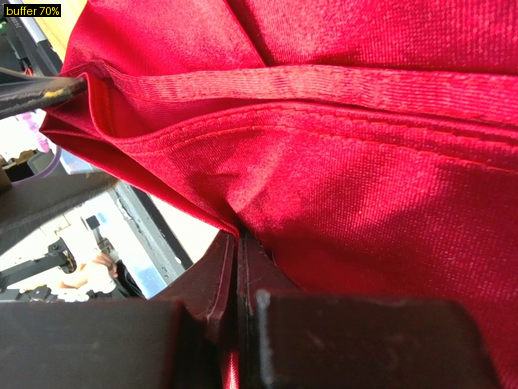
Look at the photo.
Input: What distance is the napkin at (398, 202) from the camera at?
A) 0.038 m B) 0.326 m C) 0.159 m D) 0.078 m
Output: D
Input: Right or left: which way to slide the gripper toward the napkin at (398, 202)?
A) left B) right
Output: B
